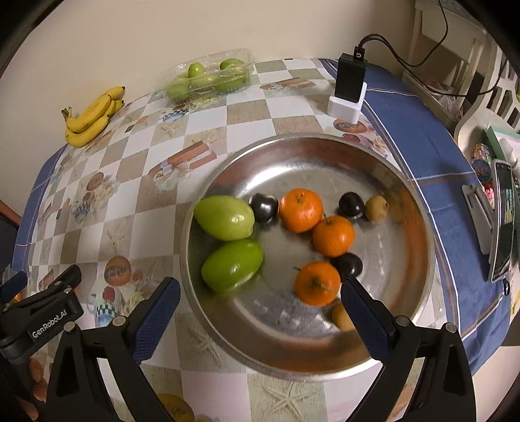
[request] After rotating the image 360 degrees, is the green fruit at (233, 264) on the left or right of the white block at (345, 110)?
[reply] Left.
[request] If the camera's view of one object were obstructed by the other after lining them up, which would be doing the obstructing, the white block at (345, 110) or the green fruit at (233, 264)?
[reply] The green fruit.
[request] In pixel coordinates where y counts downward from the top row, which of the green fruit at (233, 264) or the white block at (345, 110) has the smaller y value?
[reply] The white block.
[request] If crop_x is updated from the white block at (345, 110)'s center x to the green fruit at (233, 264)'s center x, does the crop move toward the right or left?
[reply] Left.
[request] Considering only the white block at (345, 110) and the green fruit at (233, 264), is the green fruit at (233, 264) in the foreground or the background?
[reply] The foreground.
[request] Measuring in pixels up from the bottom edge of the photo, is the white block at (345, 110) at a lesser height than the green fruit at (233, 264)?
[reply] No.
